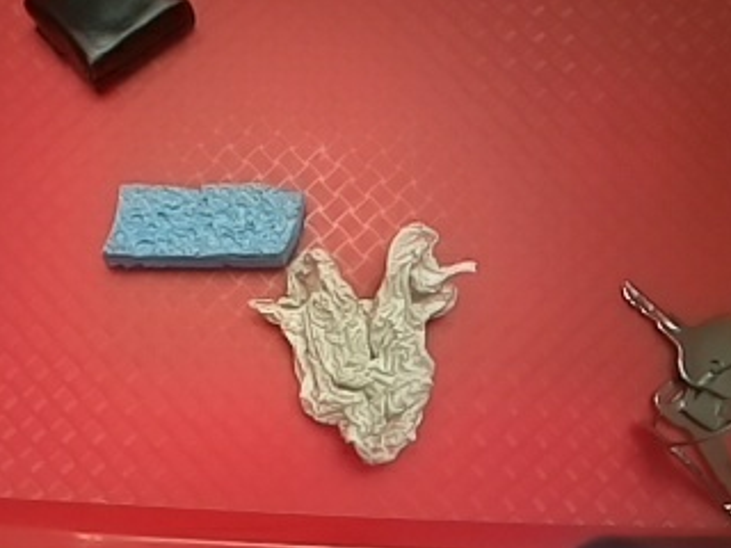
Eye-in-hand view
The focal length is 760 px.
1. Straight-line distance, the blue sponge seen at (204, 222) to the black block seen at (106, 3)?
approx. 9.5 cm
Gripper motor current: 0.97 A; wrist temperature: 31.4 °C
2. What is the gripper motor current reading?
0.97 A
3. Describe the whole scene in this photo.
A blue rectangular sponge and a crumpled whitish item lie on a red surface with a woven-looking texture. A shiny black object is partly visible at the top left, and some metal keys are cut off by the right edge.
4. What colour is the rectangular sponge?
The sponge is blue.
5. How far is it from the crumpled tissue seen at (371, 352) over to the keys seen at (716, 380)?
approx. 13.2 cm
